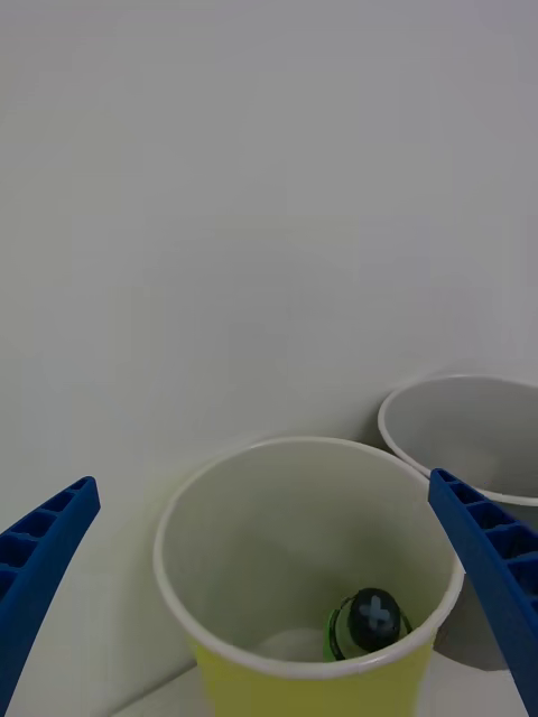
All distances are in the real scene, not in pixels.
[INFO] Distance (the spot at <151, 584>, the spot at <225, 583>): 65 mm
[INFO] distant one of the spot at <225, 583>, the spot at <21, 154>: the spot at <225, 583>
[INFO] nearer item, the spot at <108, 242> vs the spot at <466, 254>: the spot at <108, 242>
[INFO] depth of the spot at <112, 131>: 265 mm
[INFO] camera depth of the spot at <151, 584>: 379 mm
